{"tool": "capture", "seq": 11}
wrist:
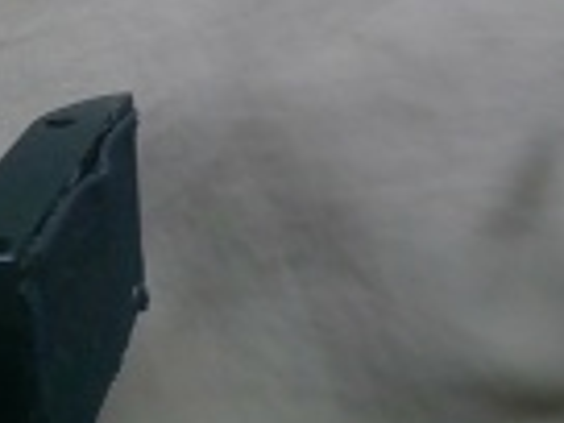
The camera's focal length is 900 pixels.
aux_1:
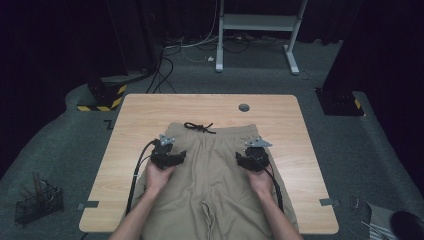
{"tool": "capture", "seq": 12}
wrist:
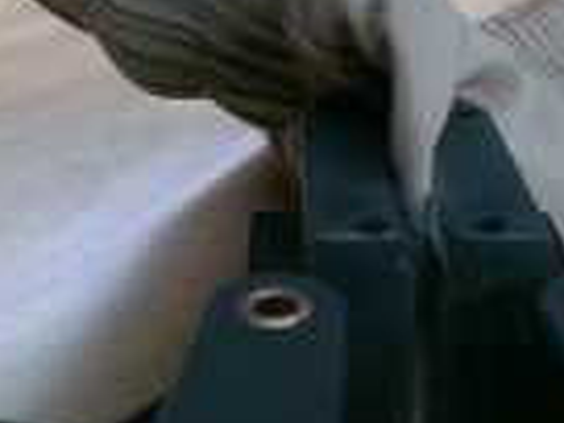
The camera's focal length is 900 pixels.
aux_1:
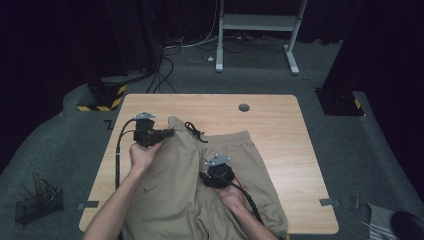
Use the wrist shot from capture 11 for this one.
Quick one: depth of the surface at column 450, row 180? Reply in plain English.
The surface at column 450, row 180 is at a depth of 5 in.
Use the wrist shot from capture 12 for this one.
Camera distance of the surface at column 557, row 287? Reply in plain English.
Along the camera's viewing axis, the surface at column 557, row 287 is 3 in out.
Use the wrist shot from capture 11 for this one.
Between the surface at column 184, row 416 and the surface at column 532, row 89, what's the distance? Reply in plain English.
The surface at column 532, row 89 lies at a distance from the surface at column 184, row 416 of about 3 in.
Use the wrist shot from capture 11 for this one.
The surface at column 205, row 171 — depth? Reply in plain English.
Seen from the camera, the surface at column 205, row 171 lies at a depth of 5 in.
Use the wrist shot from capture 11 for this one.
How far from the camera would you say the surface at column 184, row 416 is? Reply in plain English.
The surface at column 184, row 416 is at a depth of 4 in.
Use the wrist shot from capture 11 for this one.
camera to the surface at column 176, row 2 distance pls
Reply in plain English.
The surface at column 176, row 2 sits 6 in from the camera.
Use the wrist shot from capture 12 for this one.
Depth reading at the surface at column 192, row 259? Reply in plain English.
The estimated depth of the surface at column 192, row 259 from the camera is 9 in.
